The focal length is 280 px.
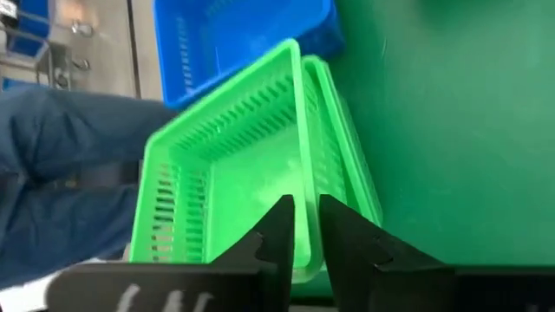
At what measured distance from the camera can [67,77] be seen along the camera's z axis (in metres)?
2.774

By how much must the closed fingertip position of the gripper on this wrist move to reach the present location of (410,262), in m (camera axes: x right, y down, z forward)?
(0.017, 0.003, -0.051)

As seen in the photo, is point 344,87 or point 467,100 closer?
point 467,100

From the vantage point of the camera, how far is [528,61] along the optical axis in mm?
151

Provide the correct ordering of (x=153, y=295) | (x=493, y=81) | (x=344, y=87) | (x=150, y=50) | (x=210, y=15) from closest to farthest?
(x=153, y=295) → (x=493, y=81) → (x=344, y=87) → (x=210, y=15) → (x=150, y=50)

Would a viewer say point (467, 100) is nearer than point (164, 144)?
Yes

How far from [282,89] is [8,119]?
0.587m

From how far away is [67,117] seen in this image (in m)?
0.551

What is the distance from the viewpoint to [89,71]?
2.693m

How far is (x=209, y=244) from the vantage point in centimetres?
21.8

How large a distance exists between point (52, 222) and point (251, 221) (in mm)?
547

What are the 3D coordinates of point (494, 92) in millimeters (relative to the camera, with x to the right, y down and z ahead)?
(123, -38, 159)

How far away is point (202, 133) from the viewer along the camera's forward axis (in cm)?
20.8

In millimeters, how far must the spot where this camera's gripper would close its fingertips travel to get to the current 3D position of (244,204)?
106

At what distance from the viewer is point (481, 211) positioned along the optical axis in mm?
162

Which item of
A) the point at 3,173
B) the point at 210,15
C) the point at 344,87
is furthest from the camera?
the point at 3,173

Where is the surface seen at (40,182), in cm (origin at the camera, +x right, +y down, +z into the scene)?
(-48.4, 4.8, 56.5)

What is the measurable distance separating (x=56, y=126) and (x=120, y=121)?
0.363 feet

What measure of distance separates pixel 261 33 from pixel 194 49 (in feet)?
0.235

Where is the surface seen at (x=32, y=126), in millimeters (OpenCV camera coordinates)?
(-459, -59, 519)

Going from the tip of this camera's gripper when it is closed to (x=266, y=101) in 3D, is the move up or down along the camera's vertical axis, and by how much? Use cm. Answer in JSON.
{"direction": "up", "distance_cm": 5.4}

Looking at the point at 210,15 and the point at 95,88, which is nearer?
the point at 210,15

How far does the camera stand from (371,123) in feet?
0.660

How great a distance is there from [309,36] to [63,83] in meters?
3.466

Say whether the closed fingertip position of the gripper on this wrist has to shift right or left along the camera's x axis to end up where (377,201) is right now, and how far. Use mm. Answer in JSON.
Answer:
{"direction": "right", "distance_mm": 55}

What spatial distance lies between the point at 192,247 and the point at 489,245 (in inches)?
7.67

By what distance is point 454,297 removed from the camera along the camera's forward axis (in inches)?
1.43
